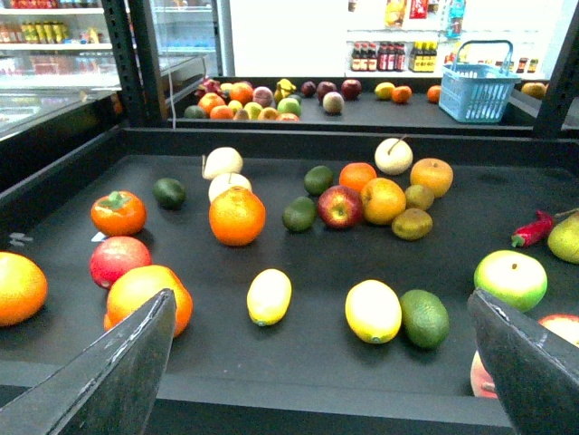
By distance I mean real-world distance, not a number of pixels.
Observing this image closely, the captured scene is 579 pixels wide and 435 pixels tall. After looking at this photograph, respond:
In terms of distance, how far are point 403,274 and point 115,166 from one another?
0.778 m

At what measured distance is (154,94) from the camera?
1160 millimetres

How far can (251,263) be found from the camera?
61.4cm

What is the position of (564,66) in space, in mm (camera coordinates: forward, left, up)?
(902, -693, 392)

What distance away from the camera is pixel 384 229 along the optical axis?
697mm

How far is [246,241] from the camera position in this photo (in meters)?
0.637

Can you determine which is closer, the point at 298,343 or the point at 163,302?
the point at 163,302

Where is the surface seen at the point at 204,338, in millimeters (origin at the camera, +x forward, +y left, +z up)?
(468, 111, -152)

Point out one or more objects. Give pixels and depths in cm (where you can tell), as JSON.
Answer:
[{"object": "lemon", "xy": [374, 309], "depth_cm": 43.9}, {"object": "slimmer yellow fruit", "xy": [269, 295], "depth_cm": 47.8}, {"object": "green apple", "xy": [511, 278], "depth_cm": 46.9}, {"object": "shelf", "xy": [308, 358], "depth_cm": 44.2}, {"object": "orange", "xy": [148, 294]}, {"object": "avocado", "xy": [423, 317], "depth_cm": 43.9}]

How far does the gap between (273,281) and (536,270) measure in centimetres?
34.9

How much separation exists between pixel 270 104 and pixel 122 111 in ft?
1.917

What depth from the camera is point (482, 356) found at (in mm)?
94

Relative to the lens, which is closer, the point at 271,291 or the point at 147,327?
the point at 147,327

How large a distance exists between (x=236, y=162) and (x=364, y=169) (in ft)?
1.012

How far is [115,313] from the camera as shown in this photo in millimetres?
420

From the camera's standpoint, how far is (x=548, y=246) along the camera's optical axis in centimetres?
63.7

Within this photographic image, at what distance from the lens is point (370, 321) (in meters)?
0.433

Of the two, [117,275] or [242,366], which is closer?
[242,366]
